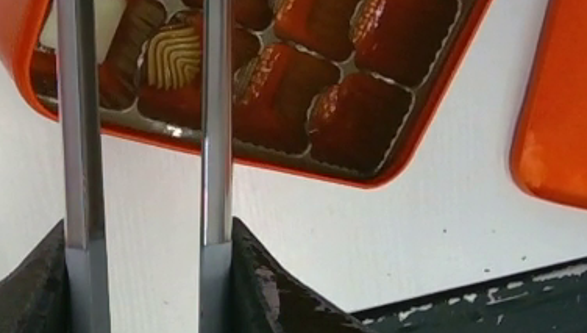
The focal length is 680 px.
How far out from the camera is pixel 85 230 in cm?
11.5

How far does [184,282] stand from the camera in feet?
1.317

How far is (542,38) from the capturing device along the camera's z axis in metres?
0.466

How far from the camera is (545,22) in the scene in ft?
1.525

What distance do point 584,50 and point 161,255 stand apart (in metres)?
0.303

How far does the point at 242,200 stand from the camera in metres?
0.408

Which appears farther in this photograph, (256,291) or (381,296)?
(381,296)

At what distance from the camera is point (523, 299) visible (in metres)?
0.496

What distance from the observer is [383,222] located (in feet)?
1.462

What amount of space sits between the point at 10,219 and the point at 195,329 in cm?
13.0

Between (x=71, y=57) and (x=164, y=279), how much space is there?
0.996ft

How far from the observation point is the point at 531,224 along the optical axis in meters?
0.489

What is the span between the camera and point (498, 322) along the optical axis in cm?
49.0

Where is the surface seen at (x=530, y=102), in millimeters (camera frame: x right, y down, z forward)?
(147, -41, 467)

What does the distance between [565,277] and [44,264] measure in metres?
0.462

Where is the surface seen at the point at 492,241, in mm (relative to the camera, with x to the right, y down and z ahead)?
(127, 49, 480)

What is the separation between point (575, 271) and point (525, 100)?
12.7 cm

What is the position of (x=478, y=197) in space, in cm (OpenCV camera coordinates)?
(11.6, 2.0, 47.0)

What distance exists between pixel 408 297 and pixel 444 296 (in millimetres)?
26

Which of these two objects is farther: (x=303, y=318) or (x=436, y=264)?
(x=436, y=264)
